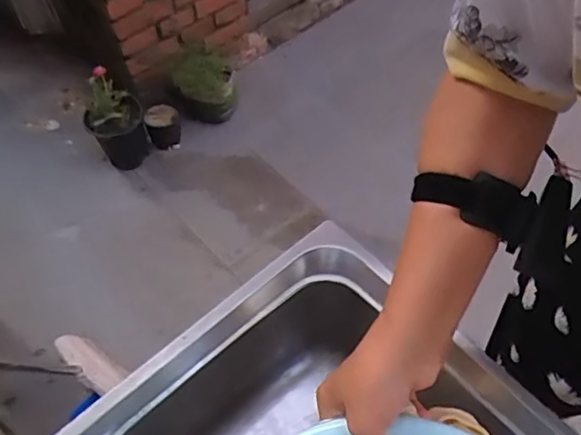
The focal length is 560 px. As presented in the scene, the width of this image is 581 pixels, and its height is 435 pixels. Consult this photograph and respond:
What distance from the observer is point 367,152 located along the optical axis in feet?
6.241

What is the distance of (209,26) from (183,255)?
2.354 feet

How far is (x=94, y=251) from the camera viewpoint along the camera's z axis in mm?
1475

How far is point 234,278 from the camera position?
4.747 ft

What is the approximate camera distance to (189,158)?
1.693m

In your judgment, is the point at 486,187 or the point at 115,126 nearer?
the point at 486,187

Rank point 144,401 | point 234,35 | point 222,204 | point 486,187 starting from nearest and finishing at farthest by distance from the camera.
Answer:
1. point 486,187
2. point 144,401
3. point 222,204
4. point 234,35

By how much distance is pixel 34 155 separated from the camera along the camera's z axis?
5.518ft

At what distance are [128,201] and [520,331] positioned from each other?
46.61 inches

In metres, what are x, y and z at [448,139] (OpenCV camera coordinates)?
(0.109, -0.054, 0.382)

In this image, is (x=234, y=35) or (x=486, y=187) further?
(x=234, y=35)

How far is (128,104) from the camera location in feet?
5.188

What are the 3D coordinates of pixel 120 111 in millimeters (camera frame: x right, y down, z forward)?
(-475, -298, 1557)

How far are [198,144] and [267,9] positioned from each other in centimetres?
58.2

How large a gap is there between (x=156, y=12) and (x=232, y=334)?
1230 mm

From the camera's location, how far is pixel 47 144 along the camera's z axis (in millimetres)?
1746

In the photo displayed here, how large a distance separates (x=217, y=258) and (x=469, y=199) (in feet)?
3.759

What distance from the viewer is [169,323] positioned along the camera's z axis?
1.384 meters

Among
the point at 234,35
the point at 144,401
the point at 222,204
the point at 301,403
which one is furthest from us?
the point at 234,35

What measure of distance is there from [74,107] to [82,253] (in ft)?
2.103

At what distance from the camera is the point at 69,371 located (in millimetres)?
1127

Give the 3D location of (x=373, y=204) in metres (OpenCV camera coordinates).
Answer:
(0.248, -0.038, 1.669)

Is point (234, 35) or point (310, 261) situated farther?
point (234, 35)
